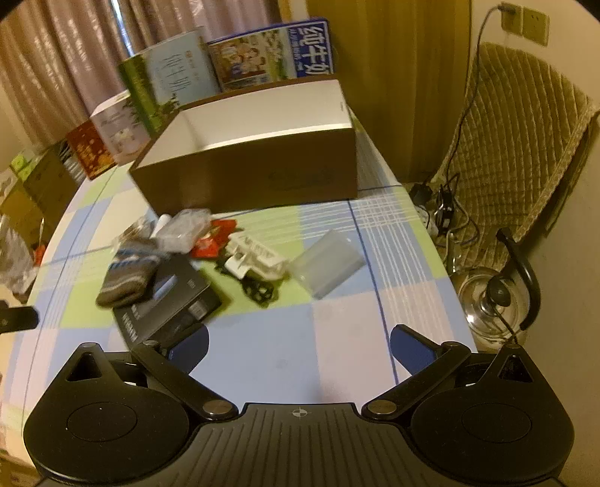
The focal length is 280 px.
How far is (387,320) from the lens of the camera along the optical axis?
28.6 cm

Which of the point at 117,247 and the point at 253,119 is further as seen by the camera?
the point at 253,119

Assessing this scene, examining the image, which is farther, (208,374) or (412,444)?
(208,374)

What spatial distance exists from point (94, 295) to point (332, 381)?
40.5 cm

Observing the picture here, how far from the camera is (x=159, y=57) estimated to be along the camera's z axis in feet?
1.455

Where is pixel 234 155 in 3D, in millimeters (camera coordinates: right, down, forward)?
(-86, -136, 345)

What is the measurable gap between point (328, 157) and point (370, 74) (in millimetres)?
529

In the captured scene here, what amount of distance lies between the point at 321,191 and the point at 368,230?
3.51 inches

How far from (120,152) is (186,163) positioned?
44.6 cm

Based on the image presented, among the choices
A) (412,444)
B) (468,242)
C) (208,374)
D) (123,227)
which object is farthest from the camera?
(468,242)

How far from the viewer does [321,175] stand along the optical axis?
37.1 cm

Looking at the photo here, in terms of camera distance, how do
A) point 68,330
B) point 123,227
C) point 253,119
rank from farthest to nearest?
point 253,119 > point 123,227 > point 68,330

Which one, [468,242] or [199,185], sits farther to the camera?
[468,242]

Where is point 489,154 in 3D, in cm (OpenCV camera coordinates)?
(53.0, -29.1, 61.2)

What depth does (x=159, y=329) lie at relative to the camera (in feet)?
0.903

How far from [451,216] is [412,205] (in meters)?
0.372

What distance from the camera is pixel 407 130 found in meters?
0.818

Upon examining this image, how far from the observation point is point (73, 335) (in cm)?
33.5

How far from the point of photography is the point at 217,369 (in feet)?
0.928

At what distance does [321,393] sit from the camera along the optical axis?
25.3 centimetres

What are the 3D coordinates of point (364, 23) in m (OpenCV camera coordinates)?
(0.172, -0.621, 0.530)

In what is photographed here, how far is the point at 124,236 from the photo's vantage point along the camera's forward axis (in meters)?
0.414

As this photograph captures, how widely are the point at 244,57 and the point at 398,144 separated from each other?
58.5 centimetres
